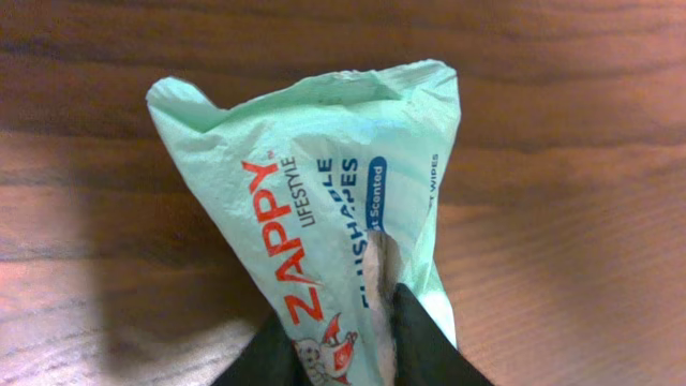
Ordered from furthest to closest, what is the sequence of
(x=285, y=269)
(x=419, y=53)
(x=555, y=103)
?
(x=555, y=103) > (x=419, y=53) > (x=285, y=269)

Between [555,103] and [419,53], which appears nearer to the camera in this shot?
[419,53]

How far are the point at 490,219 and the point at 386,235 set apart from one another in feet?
0.226

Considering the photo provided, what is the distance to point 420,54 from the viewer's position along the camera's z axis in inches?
4.64

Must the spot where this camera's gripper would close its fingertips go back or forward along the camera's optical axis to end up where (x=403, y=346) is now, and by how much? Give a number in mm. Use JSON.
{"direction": "back", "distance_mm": 24}

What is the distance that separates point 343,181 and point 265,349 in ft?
0.123

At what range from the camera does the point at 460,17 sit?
123mm

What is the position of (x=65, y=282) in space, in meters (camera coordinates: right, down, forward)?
(-0.068, 0.023, 0.086)

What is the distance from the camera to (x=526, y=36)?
13.4cm

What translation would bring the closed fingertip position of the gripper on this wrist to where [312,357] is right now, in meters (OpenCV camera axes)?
(-0.006, 0.000, -0.022)

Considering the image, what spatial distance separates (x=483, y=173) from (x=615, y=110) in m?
0.081

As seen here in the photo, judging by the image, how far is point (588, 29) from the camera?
0.147m

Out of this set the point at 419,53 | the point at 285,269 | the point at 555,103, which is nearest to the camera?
the point at 285,269

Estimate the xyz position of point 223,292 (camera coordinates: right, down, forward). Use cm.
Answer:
(-3.3, 2.9, 9.9)

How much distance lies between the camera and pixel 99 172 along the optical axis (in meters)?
0.087

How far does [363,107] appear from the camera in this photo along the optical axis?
0.087 m

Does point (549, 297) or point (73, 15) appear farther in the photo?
point (549, 297)

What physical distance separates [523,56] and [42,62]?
0.501 feet

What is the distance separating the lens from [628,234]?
0.165 metres

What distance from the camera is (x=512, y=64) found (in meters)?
0.133

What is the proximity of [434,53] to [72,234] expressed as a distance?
12.0 cm

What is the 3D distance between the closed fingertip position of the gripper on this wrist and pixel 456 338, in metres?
0.060

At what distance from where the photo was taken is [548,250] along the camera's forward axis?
0.146 meters

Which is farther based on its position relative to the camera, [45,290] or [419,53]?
[419,53]

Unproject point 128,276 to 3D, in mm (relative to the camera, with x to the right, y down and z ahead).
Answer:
(-55, 22, 90)

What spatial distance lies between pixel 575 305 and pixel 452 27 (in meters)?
0.131

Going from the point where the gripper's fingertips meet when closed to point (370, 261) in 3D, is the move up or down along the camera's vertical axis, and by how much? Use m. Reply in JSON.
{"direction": "up", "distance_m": 0.019}
